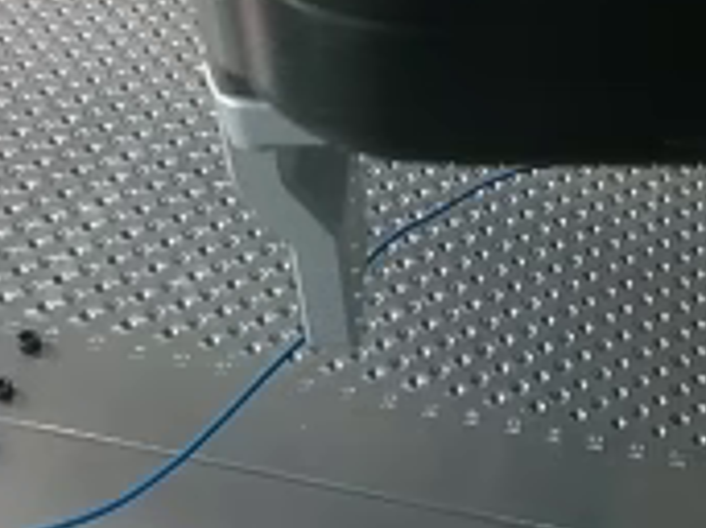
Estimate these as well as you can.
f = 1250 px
1. How far into the scene is the spot at pixel (406,249), counting from the camera? A rough figure will do. Answer in a sentence.
I'd say 67cm.
2. Estimate the true distance between the spot at pixel (154,385) and the spot at pixel (588,501). A rough figure will do. Answer in a sentence.
The distance is about 20cm.
3. how far away is the spot at pixel (315,472) from the camera in this shot
A rough figure will do. Tell me briefly.
Looks like 56cm.
4. Roughly how far is the spot at pixel (6,439) from the spot at pixel (613,175) in the actual scene? A rough figure will do. Answer in a sentence.
It comes to 37cm.
5. Let me know whether the spot at pixel (43,447) is farther from the camera than 90cm.
no
6. Say which is nearer to the lens: the spot at pixel (613,175) or the spot at pixel (154,385). Tell me briefly.
The spot at pixel (154,385), I think.
